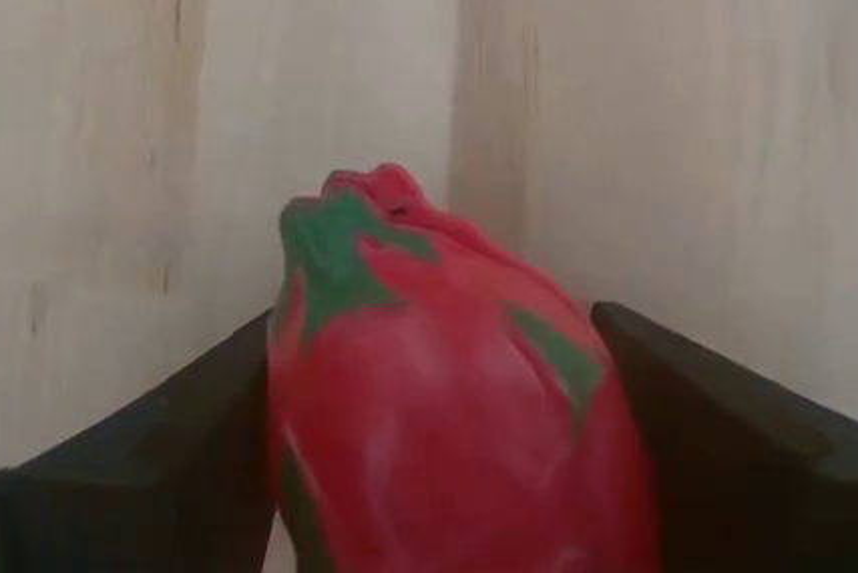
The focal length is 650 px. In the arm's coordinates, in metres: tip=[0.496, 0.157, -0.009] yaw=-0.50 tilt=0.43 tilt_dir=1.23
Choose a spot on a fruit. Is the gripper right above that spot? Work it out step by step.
Fruit: pixel (445, 393)
Spot straight below the gripper: (452, 327)
Offset right in the image ≈ -0.003 m
Offset up in the image ≈ -0.004 m
Image right, in the arm's axes = (cos(yaw), sin(yaw)) = (cos(-0.50), sin(-0.50)) = (0.878, -0.479)
Image up, in the arm's axes = (-sin(yaw), cos(yaw)) = (0.479, 0.878)
Move = offset right · image right + offset up · image up = -0.003 · (0.878, -0.479) + (-0.004) · (0.479, 0.878) = (-0.005, -0.002) m
Goal = tip + move = (0.496, 0.157) + (-0.005, -0.002) = (0.491, 0.155) m
Length of the move = √((-0.005)² + (-0.002)²) = 0.005 m
Lined up (within 0.02 m)? 0.005 < 0.02, so yes
